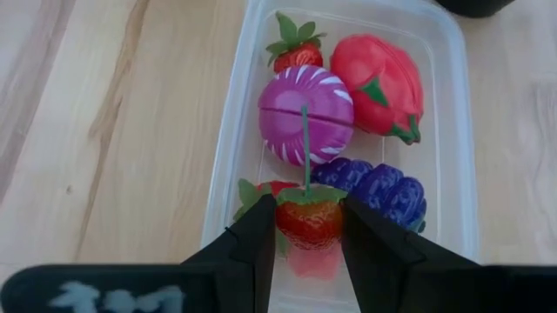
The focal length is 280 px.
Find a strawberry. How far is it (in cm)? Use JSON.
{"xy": [294, 51], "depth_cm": 16.6}
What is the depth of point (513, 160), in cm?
20.2
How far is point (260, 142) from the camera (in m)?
0.182
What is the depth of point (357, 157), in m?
0.187
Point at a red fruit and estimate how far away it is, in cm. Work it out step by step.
Position in the image: (374, 66)
Edges: (358, 35), (407, 143)
Span in pixels = √((407 − 358)² + (143 − 35)²) = 119 px
Actual span ≈ 7.0 cm
Depth = focal length × actual span / span in pixels = 280 × 7.0 / 119 = 16.5 cm
